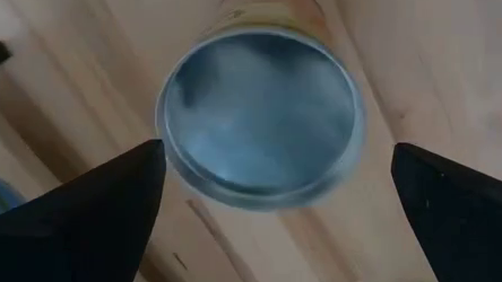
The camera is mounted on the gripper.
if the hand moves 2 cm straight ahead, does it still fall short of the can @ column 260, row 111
No
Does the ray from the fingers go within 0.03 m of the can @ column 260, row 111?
Yes
